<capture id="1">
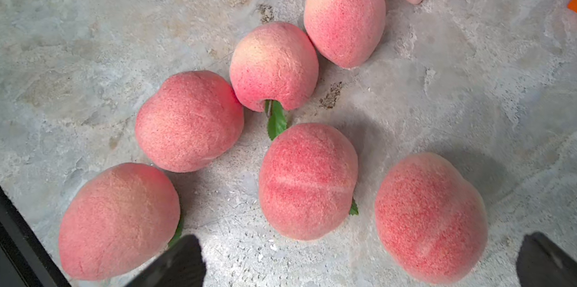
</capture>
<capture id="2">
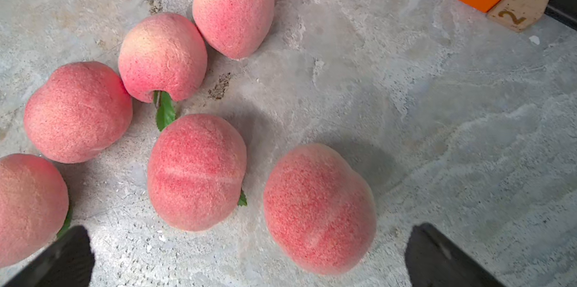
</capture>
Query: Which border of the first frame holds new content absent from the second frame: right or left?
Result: Left.
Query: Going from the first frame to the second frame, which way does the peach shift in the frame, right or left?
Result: Left.
